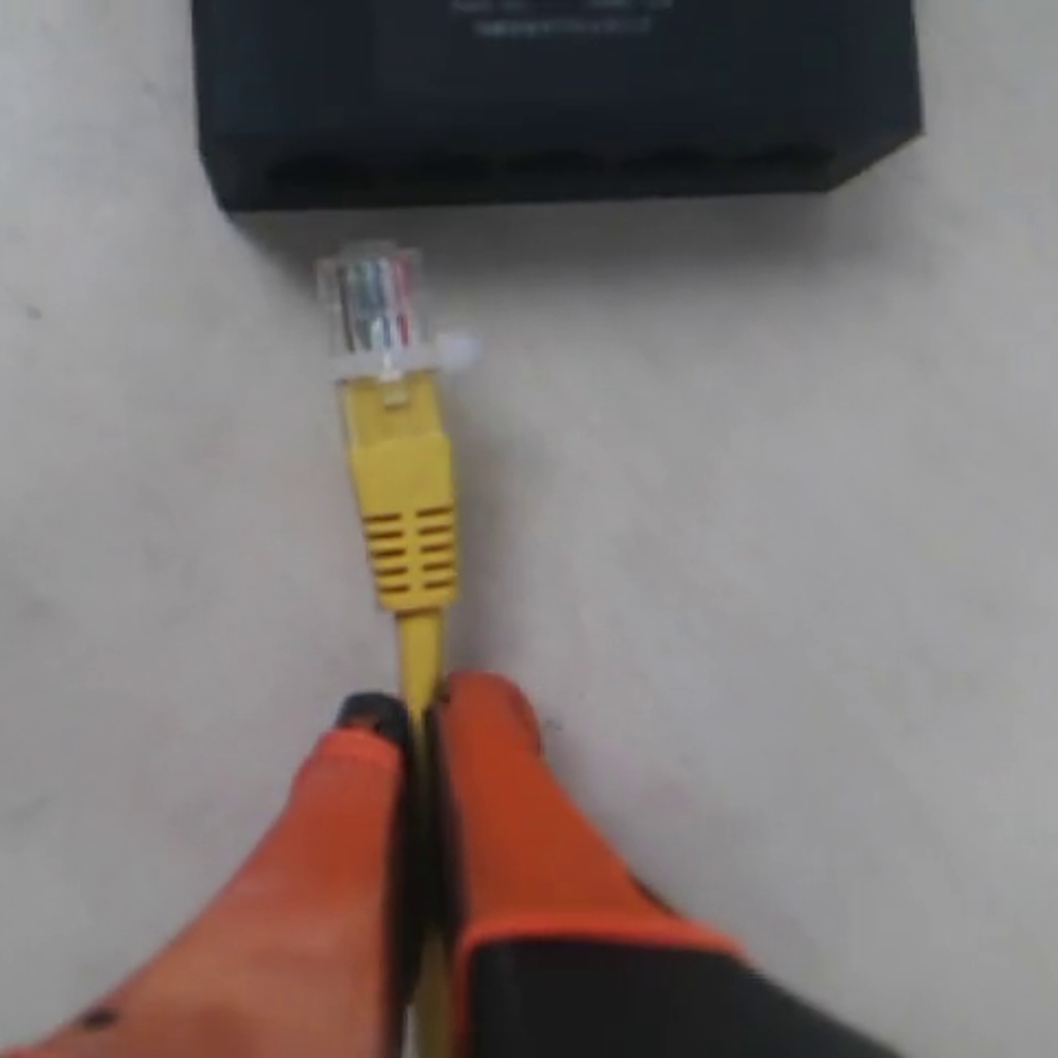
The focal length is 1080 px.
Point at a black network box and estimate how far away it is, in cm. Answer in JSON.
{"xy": [333, 100], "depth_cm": 11.8}
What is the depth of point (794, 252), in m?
0.148
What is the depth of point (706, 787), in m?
0.143
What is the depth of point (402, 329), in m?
0.114
